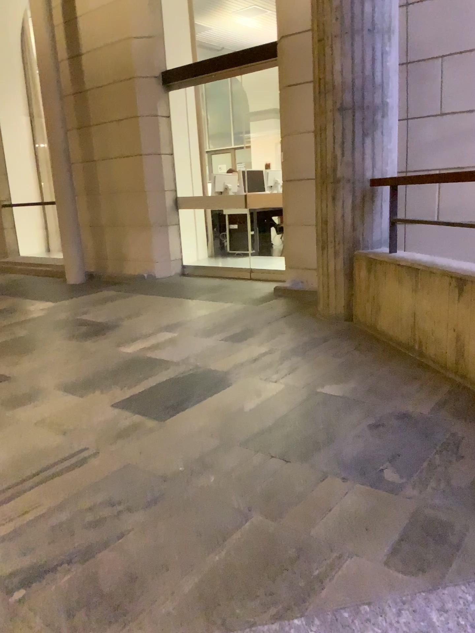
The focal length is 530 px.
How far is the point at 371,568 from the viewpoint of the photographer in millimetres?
1279

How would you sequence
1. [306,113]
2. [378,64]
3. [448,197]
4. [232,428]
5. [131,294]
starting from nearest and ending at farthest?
[232,428], [378,64], [448,197], [306,113], [131,294]

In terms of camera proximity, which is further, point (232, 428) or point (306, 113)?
point (306, 113)

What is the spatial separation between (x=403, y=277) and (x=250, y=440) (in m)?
1.40

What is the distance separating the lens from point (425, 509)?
1.50 metres

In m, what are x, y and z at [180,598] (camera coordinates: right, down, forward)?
(-0.13, 0.67, 1.22)

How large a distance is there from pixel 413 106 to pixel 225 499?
3416 millimetres

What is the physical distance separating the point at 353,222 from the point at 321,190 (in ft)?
1.06

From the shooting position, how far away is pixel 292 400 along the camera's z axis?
2.32 meters

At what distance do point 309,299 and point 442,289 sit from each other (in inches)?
73.4

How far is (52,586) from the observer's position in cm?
129

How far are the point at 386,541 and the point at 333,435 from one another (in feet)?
2.05

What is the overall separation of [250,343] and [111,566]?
1954mm

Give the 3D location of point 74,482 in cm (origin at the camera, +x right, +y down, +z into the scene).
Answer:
(-54, 57, 175)

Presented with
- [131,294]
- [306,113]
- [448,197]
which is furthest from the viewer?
[131,294]

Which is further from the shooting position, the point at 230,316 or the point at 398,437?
the point at 230,316

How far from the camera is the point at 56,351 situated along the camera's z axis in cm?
329

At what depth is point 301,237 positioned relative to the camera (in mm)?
4633

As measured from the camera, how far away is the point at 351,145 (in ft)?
10.8

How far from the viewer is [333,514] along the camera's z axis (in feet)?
4.91

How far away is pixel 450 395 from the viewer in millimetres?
2266

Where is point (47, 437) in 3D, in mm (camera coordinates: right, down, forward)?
(-752, 509, 2092)

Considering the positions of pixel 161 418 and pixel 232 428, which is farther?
pixel 161 418
